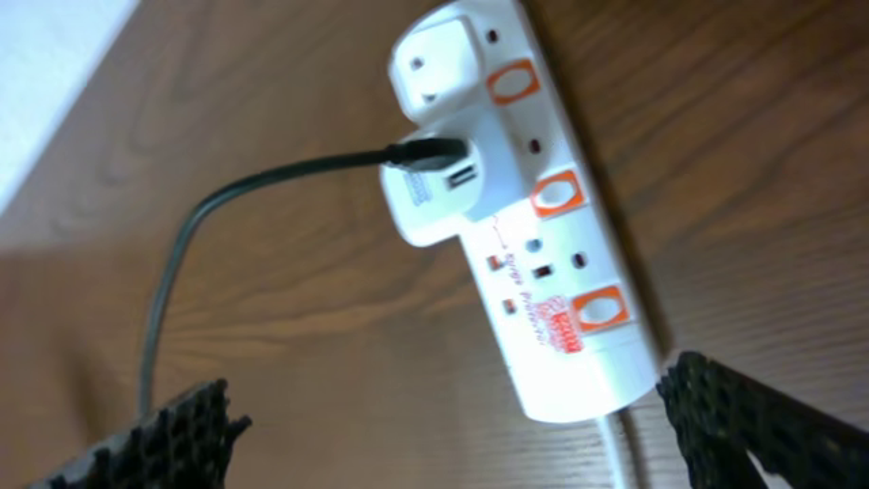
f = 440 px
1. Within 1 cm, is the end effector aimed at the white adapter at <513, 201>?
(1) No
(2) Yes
(1)
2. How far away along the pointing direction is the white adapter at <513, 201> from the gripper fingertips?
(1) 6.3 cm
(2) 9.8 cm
(2)
